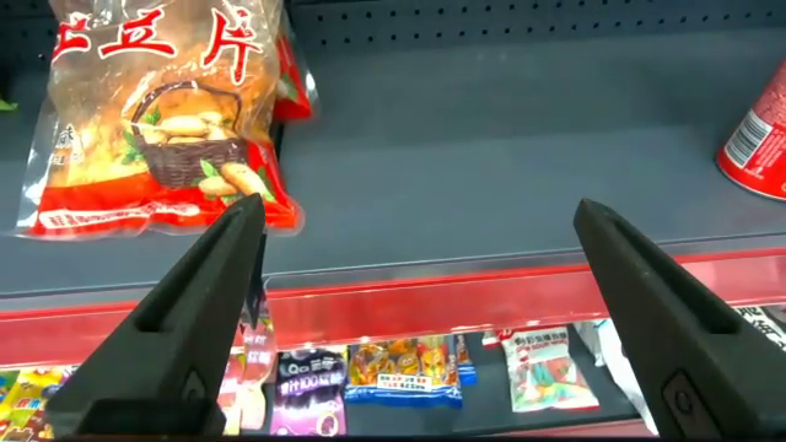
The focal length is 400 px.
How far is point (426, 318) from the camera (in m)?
0.239
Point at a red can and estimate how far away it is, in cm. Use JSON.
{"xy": [752, 157], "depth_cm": 26.4}
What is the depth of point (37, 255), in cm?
24.1
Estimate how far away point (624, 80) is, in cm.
37.4
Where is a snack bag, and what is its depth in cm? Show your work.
Location: (402, 370)
Endpoints: (350, 368), (456, 371)
Size in pixels = sqrt((456 - 350)^2 + (371 - 368)^2) = 106 px
True size ≈ 14.6 cm
Depth = focal length * true size / size in pixels = 400 * 14.6 / 106 = 55.1 cm
